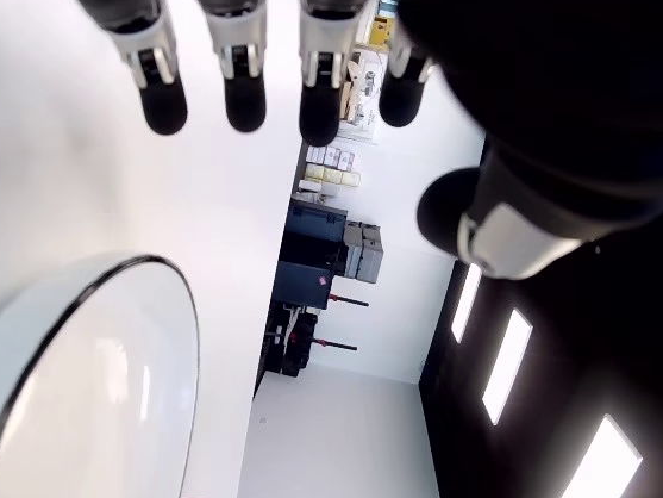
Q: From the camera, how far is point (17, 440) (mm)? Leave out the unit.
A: 117
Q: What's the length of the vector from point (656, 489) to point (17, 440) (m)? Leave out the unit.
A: 2.558
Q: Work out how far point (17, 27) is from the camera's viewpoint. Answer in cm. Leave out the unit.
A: 9.9
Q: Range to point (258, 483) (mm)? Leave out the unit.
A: 3108
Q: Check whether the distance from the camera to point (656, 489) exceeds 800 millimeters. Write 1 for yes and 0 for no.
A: 1
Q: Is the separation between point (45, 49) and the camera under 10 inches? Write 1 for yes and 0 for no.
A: 1
